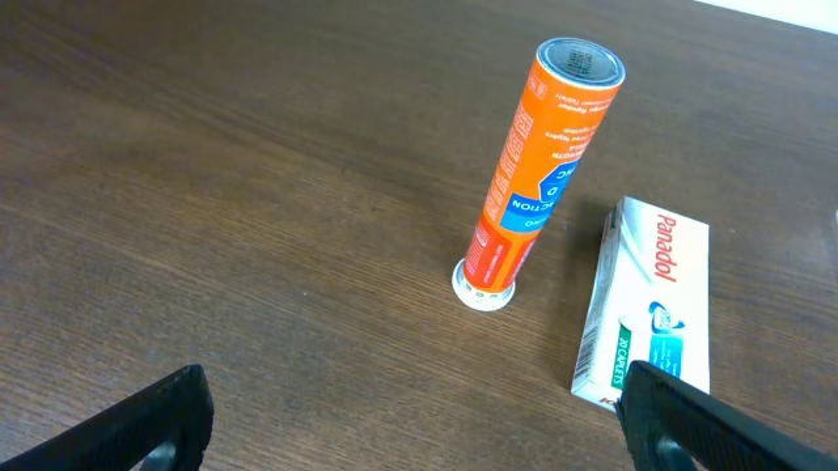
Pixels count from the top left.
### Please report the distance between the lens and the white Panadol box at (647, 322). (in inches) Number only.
8.0

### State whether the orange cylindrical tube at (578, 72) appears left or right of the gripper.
right

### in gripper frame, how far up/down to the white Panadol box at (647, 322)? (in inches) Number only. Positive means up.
-2.2

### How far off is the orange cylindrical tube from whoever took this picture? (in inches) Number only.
5.1

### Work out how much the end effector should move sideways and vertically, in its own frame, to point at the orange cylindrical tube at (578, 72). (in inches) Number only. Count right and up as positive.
1.9, 2.4

